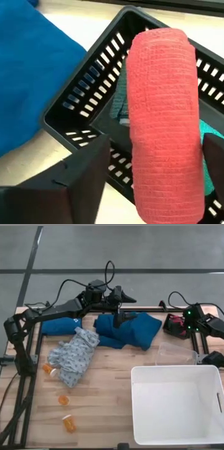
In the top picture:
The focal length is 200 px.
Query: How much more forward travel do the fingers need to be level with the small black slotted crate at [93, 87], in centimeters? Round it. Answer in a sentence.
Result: Looking down the gripper's axis, the fingertips are behind the small black slotted crate at [93, 87] by 7 centimeters.
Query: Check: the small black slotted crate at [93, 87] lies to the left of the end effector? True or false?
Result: true
